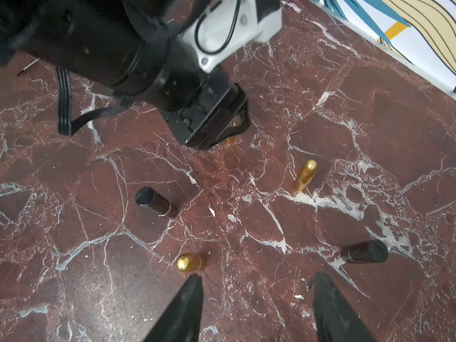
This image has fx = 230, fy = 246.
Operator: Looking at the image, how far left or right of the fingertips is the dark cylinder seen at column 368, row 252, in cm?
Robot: Best guess: 10.8 cm right.
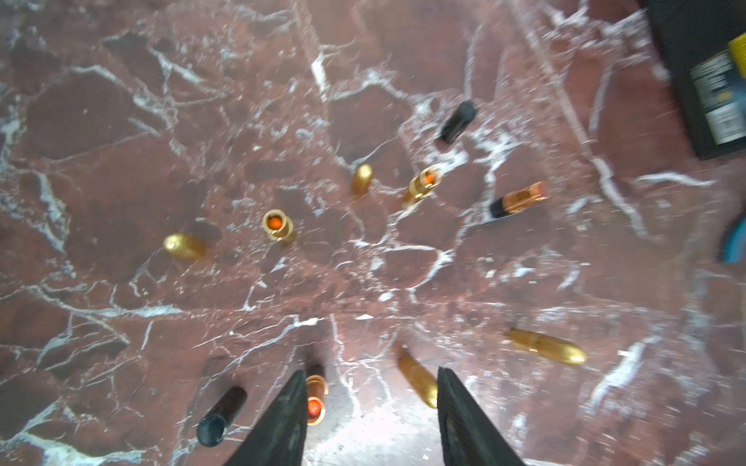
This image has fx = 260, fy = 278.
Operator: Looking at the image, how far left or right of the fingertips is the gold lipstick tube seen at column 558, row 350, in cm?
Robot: Best guess: 15.6 cm right.
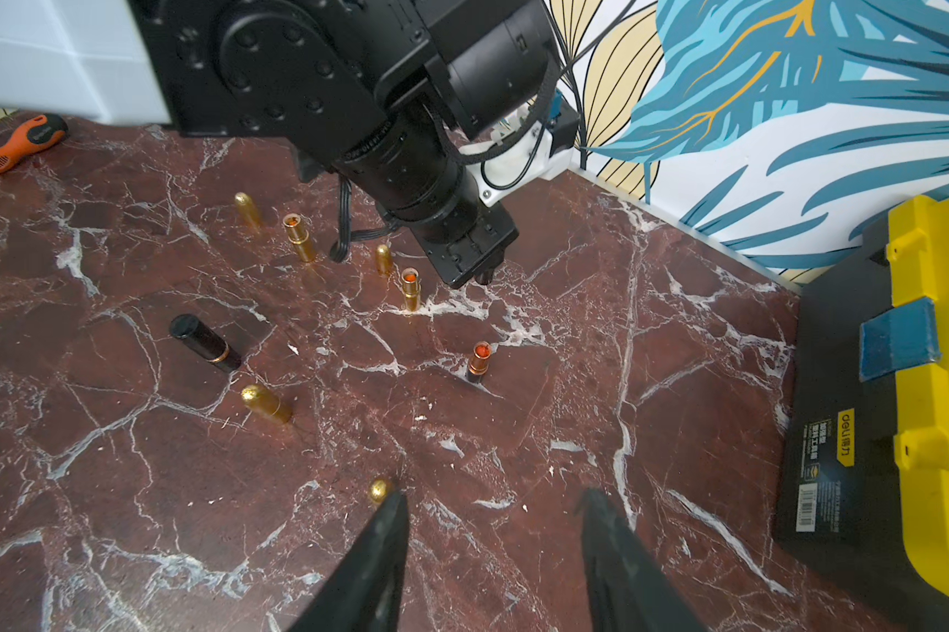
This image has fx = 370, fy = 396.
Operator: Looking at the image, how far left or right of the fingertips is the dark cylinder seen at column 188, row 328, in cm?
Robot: Best guess: 23.9 cm left.
